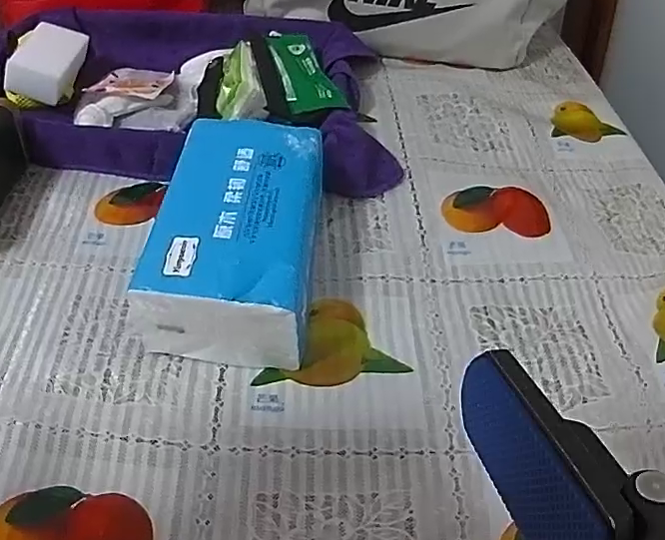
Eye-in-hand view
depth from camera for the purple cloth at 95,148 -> 17 in
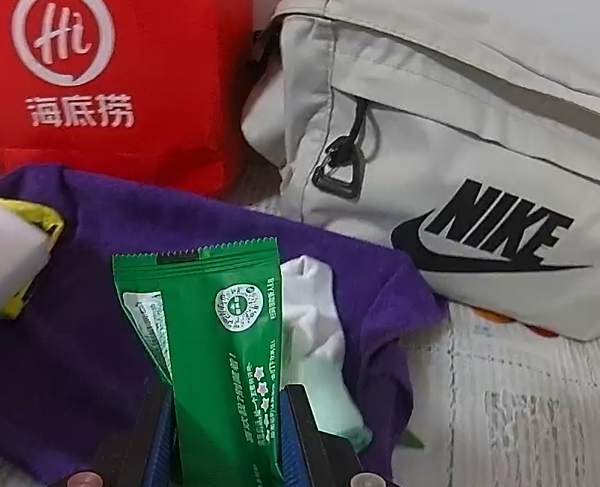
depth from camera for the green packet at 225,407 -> 4 in
